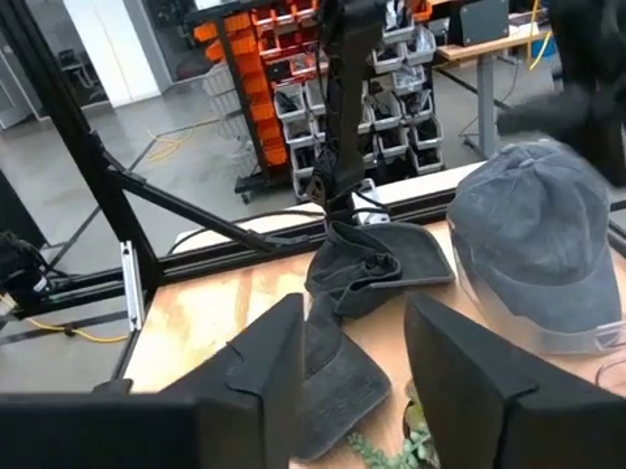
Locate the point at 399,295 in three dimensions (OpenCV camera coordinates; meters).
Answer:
(0.125, 0.088, 0.608)

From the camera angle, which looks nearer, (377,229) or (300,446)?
(300,446)

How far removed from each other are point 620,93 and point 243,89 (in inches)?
101.71

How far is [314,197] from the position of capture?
0.74 meters

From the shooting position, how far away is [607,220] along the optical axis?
40.6 centimetres

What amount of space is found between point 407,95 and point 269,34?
85.4cm

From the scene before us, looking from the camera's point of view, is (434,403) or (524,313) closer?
(434,403)

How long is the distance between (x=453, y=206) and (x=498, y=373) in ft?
1.49

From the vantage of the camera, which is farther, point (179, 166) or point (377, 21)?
point (179, 166)

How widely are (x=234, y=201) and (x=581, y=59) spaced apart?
280.5 centimetres

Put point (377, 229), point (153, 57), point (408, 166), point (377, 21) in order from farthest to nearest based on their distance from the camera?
point (153, 57) > point (408, 166) > point (377, 229) > point (377, 21)

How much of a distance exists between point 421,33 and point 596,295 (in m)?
2.11

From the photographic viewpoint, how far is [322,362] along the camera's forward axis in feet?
1.61

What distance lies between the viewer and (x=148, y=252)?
744 mm

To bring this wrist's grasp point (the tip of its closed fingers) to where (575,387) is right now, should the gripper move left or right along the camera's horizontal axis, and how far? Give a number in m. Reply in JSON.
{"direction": "right", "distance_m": 0.028}

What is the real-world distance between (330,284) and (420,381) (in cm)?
54.9

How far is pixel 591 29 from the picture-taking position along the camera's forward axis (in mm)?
290

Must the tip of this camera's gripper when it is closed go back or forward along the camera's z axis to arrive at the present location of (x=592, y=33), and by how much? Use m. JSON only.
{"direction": "forward", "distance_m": 0.182}

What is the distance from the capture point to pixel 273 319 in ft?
0.28

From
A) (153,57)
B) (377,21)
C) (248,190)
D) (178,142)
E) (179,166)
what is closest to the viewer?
(377,21)

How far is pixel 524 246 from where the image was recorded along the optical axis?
0.41 m

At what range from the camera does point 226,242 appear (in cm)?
82.2

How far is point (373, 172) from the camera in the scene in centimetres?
256.0

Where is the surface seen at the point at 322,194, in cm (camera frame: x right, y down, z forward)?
(1.6, -6.7, 71.6)

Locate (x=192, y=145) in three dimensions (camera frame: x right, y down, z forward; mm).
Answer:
(-1283, -948, 4456)

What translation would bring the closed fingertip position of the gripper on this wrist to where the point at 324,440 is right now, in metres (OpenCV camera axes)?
(0.001, 0.190, 0.313)

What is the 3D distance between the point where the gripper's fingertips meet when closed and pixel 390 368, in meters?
0.44
